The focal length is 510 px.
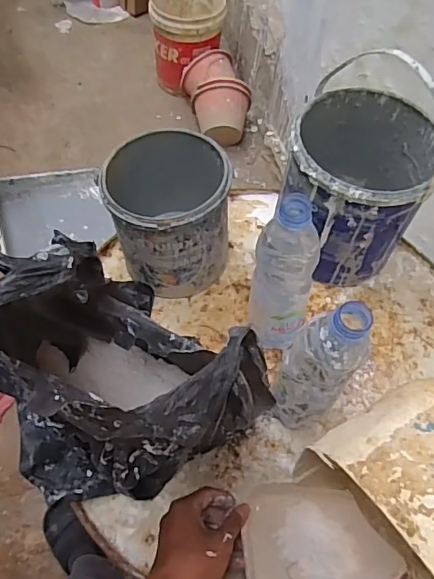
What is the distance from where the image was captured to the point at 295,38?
5.996ft

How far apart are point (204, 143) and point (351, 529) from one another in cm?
47.6

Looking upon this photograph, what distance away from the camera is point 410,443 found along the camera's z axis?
1.244 ft

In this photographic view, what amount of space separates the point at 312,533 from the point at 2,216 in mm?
1115

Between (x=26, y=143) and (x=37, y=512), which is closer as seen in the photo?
(x=37, y=512)

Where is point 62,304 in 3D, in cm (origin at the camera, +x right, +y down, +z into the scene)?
(-14.0, 1.3, 45.7)

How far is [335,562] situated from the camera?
0.52m

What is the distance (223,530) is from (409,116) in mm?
538

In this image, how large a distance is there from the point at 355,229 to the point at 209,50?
6.141 feet

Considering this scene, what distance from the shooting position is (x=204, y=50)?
2238mm

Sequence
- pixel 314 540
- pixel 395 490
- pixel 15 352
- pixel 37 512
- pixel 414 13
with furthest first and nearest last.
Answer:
pixel 37 512 → pixel 414 13 → pixel 314 540 → pixel 15 352 → pixel 395 490

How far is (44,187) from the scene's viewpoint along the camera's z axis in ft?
4.37

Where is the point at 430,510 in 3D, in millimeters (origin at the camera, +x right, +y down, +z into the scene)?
(138, 143, 336)

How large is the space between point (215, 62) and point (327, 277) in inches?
72.45

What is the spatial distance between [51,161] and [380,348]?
193.4 centimetres

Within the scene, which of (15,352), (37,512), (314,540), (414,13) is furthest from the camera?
(37,512)

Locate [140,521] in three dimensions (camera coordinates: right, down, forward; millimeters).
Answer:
(-83, 252, 554)

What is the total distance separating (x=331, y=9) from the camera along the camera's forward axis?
1.54m

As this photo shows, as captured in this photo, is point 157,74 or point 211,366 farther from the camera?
point 157,74

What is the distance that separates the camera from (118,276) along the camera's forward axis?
72.7 cm

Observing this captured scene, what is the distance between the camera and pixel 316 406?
20.59 inches

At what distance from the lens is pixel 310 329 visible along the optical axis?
0.45 m

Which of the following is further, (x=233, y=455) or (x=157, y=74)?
(x=157, y=74)
